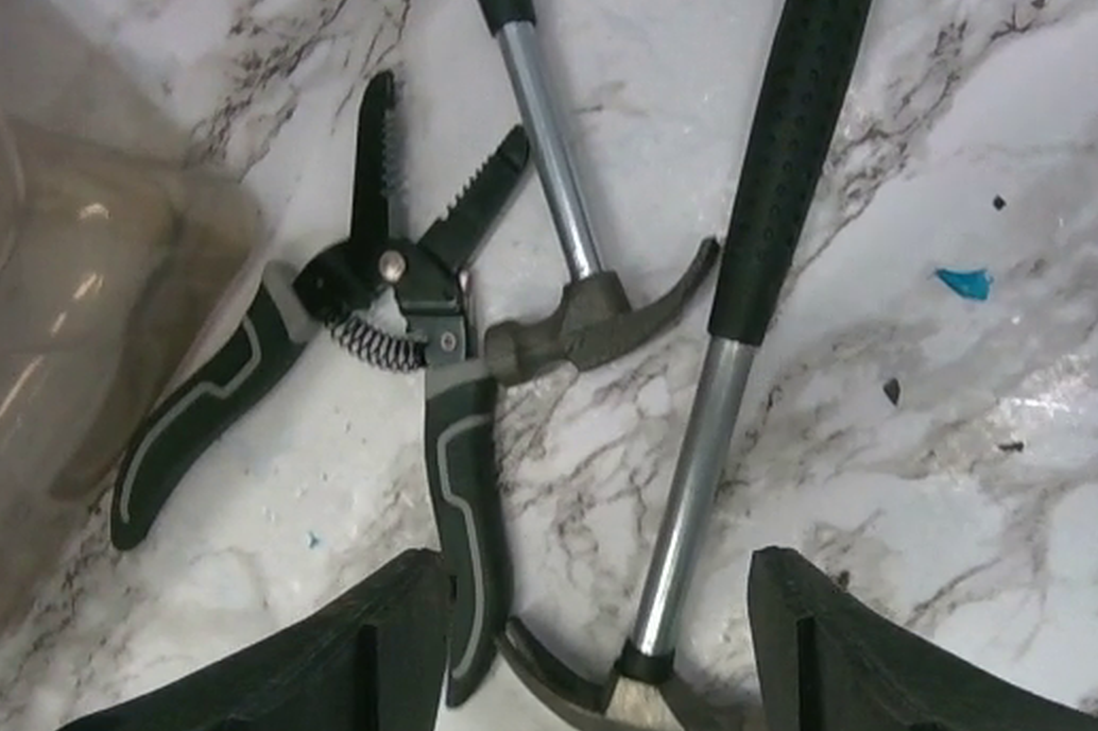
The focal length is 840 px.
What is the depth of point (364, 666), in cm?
10.1
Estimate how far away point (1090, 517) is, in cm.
21.5
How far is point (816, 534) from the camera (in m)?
0.228
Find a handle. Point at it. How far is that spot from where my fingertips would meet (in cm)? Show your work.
Where the fingertips would meet: at (600, 572), depth ≈ 14.9 cm
Handle: at (814, 47), depth ≈ 19.1 cm
Ahead = object depth − fingertip depth = 19.1 − 14.9 = 4.2 cm
Right of the fingertips ≈ 4.8 cm
Down from the fingertips ≈ -11.5 cm
Straight-line distance = √(ahead² + right² + down²) = √(4.2² + 4.8² + (-11.5)²) = 13.2 cm
